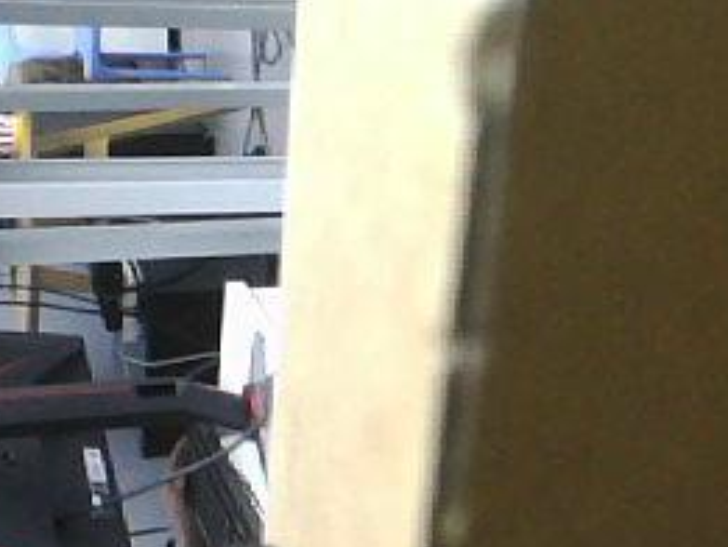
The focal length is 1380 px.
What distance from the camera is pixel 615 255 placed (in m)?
0.163

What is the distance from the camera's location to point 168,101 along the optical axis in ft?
10.561

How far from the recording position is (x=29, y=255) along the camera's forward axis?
2010mm

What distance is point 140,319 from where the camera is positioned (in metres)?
2.316

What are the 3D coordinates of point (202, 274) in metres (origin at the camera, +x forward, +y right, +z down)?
(2.333, -0.275, 0.002)

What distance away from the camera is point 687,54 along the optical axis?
6.21 inches

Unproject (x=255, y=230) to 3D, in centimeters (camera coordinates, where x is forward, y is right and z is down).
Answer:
(210.4, -16.7, -6.6)

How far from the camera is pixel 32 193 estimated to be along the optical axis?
1876 millimetres

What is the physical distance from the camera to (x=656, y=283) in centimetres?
16.7

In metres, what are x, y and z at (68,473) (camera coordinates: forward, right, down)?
(1.601, -0.346, 0.234)

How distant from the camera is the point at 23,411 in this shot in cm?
154.7

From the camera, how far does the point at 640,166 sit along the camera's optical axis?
0.526 ft
